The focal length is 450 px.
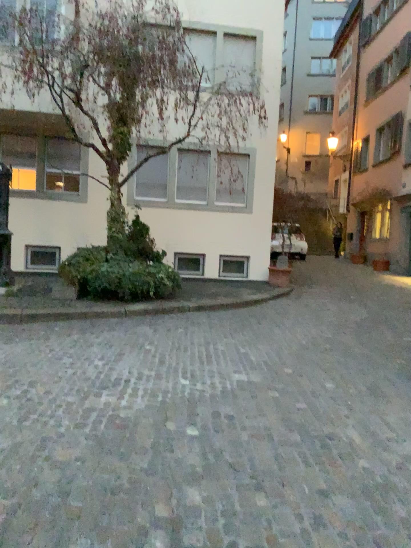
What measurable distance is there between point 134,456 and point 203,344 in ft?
7.96

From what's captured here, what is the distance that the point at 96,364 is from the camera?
13.5 feet

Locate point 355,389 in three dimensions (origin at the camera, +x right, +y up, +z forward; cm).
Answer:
(131, -106, 394)

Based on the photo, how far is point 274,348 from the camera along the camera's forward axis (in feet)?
15.9

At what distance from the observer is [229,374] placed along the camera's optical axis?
13.4 feet

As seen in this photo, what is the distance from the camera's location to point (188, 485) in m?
2.31

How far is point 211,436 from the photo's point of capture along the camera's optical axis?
9.43 ft

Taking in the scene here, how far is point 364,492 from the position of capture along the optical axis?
236cm

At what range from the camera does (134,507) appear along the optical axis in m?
2.09

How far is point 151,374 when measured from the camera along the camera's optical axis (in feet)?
13.0

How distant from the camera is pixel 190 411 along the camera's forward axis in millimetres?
3271

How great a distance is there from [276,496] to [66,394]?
72.7 inches

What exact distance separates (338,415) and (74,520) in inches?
81.5

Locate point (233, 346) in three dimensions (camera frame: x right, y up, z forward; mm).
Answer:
(308, -847, 4879)

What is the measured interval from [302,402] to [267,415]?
1.40ft

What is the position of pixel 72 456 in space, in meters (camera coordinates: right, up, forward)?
(-0.73, -1.04, 2.52)
